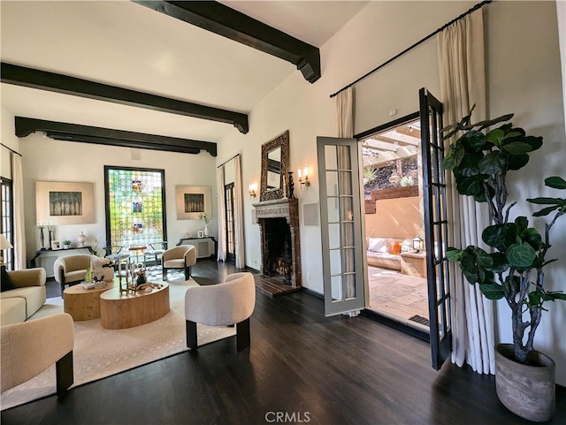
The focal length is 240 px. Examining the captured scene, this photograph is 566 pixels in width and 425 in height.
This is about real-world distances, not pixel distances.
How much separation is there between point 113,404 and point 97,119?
22.2 ft

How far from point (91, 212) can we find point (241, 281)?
6721mm

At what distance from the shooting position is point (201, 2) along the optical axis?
9.50 feet

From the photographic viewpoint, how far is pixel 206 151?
8.86 metres

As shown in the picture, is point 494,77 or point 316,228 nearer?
point 494,77

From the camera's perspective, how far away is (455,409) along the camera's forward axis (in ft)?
5.81

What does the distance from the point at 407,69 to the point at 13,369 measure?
4.43 metres

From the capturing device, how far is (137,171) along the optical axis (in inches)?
308

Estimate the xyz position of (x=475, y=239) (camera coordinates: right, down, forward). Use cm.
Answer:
(170, 24, 214)

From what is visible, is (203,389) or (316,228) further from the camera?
(316,228)

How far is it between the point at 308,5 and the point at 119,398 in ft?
15.4

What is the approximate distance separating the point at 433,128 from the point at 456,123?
0.18 meters

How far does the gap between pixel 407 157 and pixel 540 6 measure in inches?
210

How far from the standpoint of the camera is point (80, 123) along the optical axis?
641 centimetres

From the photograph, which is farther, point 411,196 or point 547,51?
point 411,196

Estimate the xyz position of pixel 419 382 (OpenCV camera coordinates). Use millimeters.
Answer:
(1162, 1444, 2062)

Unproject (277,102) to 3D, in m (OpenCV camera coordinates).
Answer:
(-0.12, -2.37, 5.20)

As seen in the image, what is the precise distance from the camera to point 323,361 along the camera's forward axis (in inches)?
94.7

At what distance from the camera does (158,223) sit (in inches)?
317

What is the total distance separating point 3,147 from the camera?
17.0ft

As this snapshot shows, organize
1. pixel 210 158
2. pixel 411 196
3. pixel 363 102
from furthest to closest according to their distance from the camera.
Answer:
pixel 210 158
pixel 411 196
pixel 363 102

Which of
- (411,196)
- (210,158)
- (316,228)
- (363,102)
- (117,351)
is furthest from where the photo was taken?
(210,158)

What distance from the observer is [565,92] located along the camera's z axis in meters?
1.40
